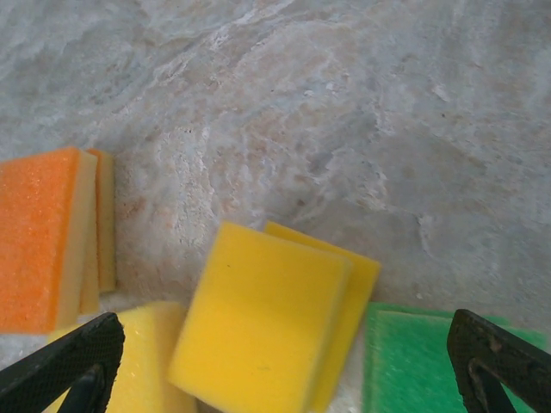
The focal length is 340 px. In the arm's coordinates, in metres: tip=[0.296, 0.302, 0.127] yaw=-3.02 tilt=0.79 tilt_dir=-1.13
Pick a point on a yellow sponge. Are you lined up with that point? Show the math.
Yellow sponge: at (142, 391)
Going straight down, the gripper lands at: (327, 320)
Error right in the image ≈ -0.090 m
Error up in the image ≈ -0.033 m
Image right, in the arm's axes = (cos(yaw), sin(yaw)) = (cos(-3.02), sin(-3.02)) = (-0.993, -0.121)
Image up, in the arm's axes = (-sin(yaw), cos(yaw)) = (0.121, -0.993)
Move = error right × image right + error up × image up = -0.090 × (-0.993, -0.121) + (-0.033) × (0.121, -0.993) = (0.085, 0.044) m
Goal = tip + move = (0.296, 0.302) + (0.085, 0.044) = (0.381, 0.346) m
Length of the move = √(0.085² + 0.044²) = 0.096 m
Lined up (within 0.02 m)? 0.096 ≥ 0.02, so no
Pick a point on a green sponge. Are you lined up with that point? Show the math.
Green sponge: at (408, 373)
Going straight down, the gripper lands at: (327, 320)
Error right in the image ≈ 0.032 m
Error up in the image ≈ -0.023 m
Image right, in the arm's axes = (cos(yaw), sin(yaw)) = (cos(-3.02), sin(-3.02)) = (-0.993, -0.121)
Image up, in the arm's axes = (-sin(yaw), cos(yaw)) = (0.121, -0.993)
Move = error right × image right + error up × image up = 0.032 × (-0.993, -0.121) + (-0.023) × (0.121, -0.993) = (-0.035, 0.019) m
Goal = tip + move = (0.296, 0.302) + (-0.035, 0.019) = (0.261, 0.321) m
Length of the move = √((-0.035)² + 0.019²) = 0.040 m
Lined up (within 0.02 m)? 0.040 ≥ 0.02, so no
